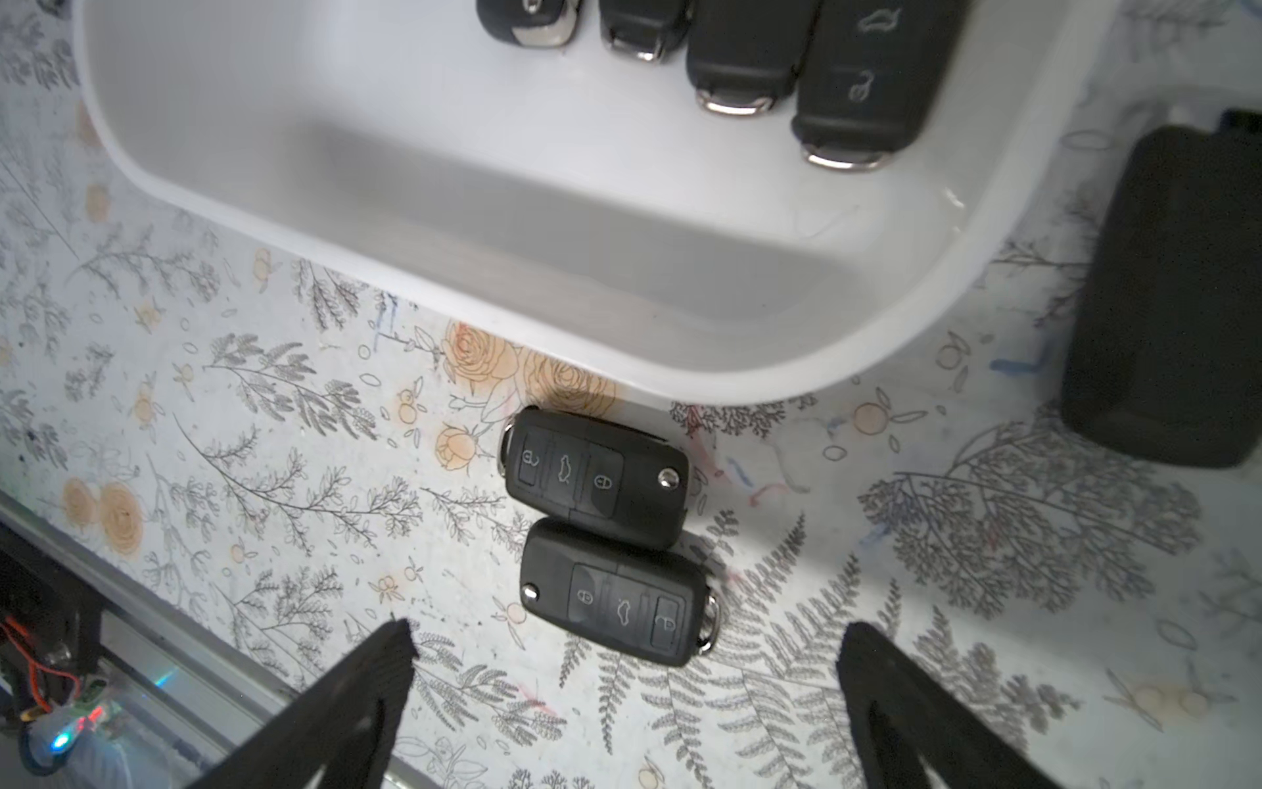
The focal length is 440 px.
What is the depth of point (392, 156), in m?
0.174
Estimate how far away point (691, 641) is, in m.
0.140
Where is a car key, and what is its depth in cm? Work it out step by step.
Position in the image: (602, 475)
Endpoints: (499, 448), (685, 502)
Span in pixels = √((685 − 499)² + (502 − 448)²) = 194 px
Real span ≈ 6.8 cm
Distance from the camera = focal length × real span / span in pixels = 440 × 6.8 / 194 = 15.4 cm
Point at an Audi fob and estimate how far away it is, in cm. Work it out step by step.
Position in the image: (883, 45)
Endpoints: (805, 56), (935, 95)
Span in pixels = √((935 − 805)² + (95 − 56)²) = 136 px
Real span ≈ 3.2 cm
Distance from the camera = focal length × real span / span in pixels = 440 × 3.2 / 136 = 10.4 cm
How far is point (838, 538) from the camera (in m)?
0.137
